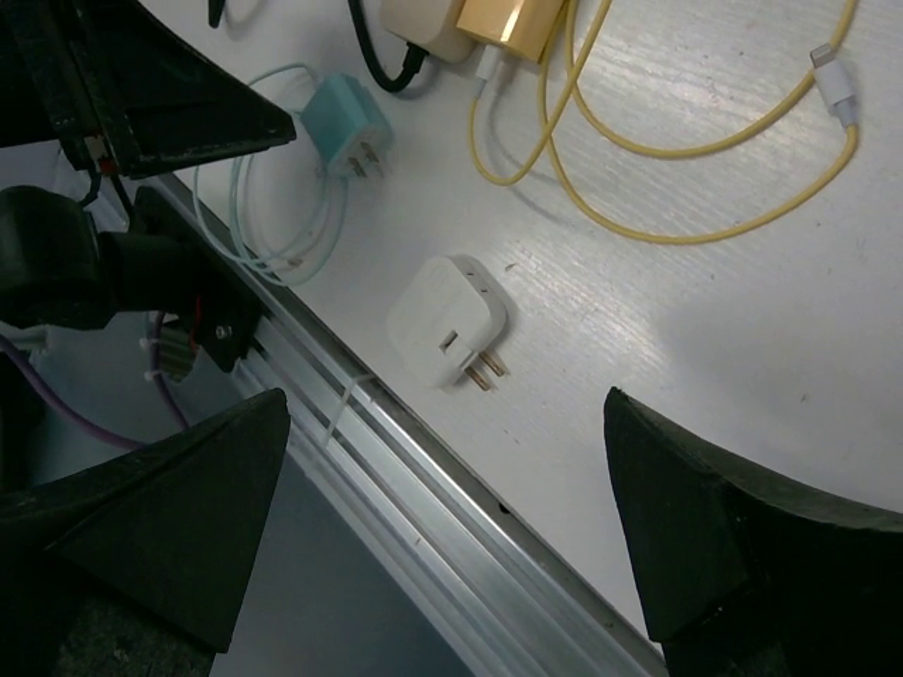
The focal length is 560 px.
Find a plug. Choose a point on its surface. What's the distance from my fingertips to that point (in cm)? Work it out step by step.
Where the fingertips would meet: at (442, 404), depth ≈ 14.9 cm
Plug: at (449, 316), depth ≈ 29.9 cm
Ahead = object depth - fingertip depth = 29.9 - 14.9 = 15.0 cm
Right of the fingertips ≈ -0.2 cm
Down from the fingertips ≈ -2.9 cm
Total distance = √(ahead² + right² + down²) = √(15.0² + (-0.2)² + (-2.9)²) = 15.3 cm
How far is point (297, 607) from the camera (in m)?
0.42
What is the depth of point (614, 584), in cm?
27.1
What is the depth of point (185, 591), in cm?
9.6
